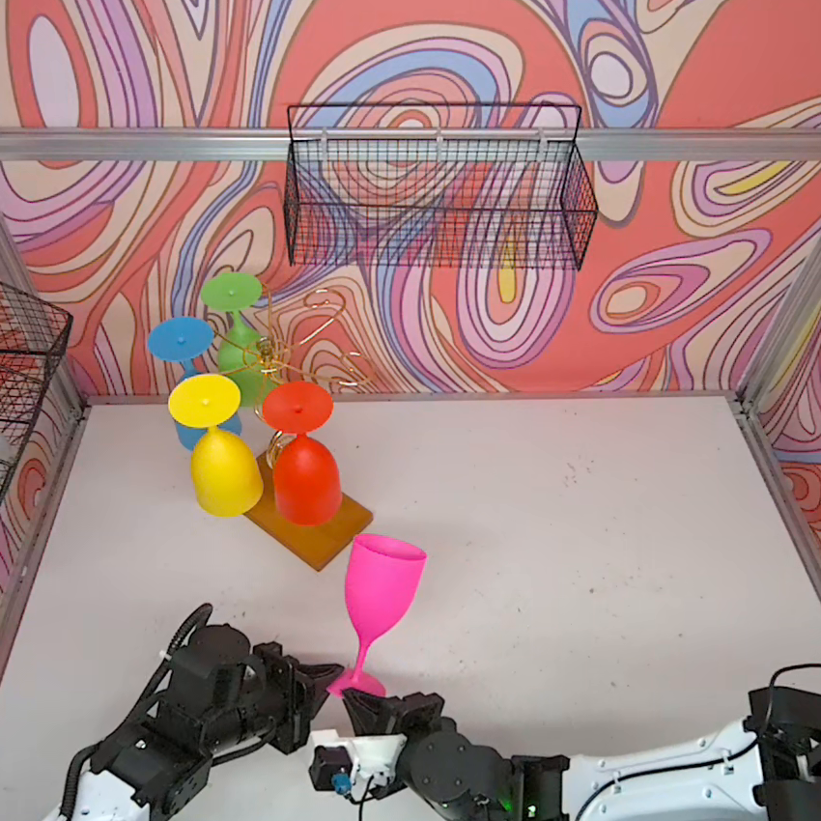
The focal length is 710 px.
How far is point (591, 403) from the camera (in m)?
1.277
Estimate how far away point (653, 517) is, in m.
1.079
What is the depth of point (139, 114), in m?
0.914
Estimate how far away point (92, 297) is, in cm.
111.9
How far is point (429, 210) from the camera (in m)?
1.025
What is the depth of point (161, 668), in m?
0.632
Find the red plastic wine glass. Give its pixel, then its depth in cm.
(306, 488), 84.6 cm
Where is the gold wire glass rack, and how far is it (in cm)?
(268, 361), 83.8 cm
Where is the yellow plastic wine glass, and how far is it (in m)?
(227, 478), 0.828 m
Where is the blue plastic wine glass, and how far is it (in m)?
(183, 340), 0.824 m
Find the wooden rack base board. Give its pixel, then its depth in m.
(320, 545), 1.027 m
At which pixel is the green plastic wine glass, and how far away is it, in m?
(240, 355), 0.838 m
